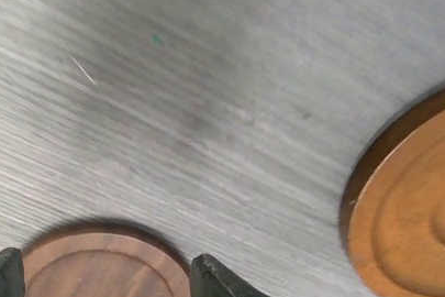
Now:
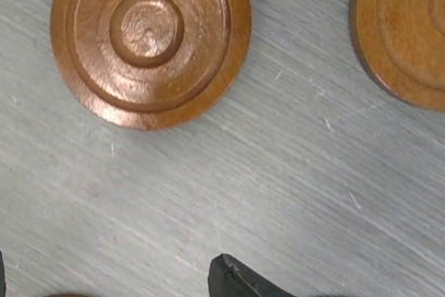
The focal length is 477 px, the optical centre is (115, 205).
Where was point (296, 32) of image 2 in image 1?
out of view
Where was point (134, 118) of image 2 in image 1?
out of view
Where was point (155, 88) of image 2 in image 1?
out of view
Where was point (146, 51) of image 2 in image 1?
out of view
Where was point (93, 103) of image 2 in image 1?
out of view
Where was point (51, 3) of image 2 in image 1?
out of view
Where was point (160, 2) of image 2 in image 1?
out of view
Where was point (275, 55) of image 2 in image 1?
out of view
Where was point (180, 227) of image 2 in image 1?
out of view
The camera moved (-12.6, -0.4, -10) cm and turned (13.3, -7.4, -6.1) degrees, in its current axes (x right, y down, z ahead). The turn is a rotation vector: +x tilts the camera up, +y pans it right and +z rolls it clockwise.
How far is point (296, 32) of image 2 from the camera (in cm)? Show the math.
In image 1: out of view, so can't triangulate
Depth by eye ~ 25.5 cm
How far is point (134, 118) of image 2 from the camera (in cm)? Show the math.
In image 1: out of view, so can't triangulate
Depth by eye ~ 27.4 cm
